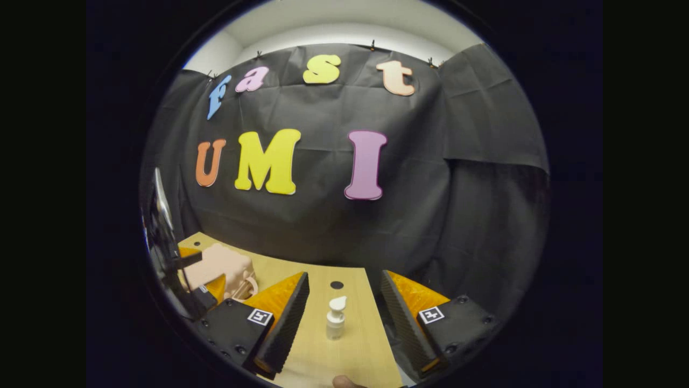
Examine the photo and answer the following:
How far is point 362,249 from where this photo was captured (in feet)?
2.604

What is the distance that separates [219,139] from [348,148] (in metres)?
0.683

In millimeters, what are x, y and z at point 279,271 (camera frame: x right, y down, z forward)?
(-289, 318, 720)

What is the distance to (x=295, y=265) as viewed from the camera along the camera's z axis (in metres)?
0.788

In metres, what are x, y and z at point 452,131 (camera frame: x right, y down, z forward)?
(0.530, -0.429, 0.650)

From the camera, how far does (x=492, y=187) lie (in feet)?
1.737

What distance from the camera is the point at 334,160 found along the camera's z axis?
2.234 feet

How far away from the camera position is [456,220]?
721mm

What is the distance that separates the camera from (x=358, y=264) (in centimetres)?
81.6

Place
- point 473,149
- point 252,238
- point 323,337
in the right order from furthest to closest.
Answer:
point 252,238, point 473,149, point 323,337

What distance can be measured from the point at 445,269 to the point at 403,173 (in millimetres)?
590

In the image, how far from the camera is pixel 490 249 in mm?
527

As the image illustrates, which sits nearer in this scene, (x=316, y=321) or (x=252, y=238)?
(x=316, y=321)

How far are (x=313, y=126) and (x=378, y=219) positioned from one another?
52.5 cm

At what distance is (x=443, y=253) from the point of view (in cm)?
78.2

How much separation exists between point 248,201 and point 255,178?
12.6 centimetres

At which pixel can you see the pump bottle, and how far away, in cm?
(335, 319), 32.0 cm

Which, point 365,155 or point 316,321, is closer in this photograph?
point 316,321
